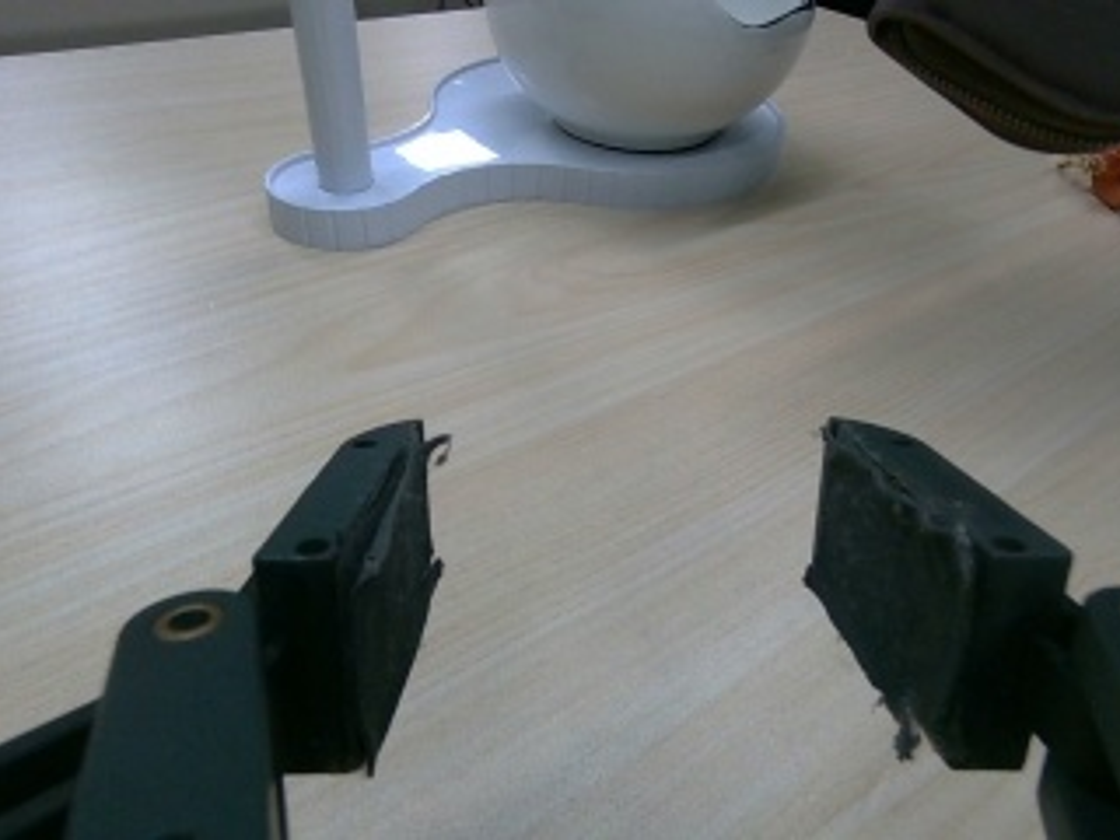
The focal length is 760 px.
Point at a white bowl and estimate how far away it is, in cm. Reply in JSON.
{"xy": [645, 71], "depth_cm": 27.4}
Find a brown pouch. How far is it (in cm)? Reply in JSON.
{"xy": [1076, 75], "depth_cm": 18.9}
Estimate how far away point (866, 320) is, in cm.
25.4
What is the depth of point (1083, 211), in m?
0.335
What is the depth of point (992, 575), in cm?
6.9
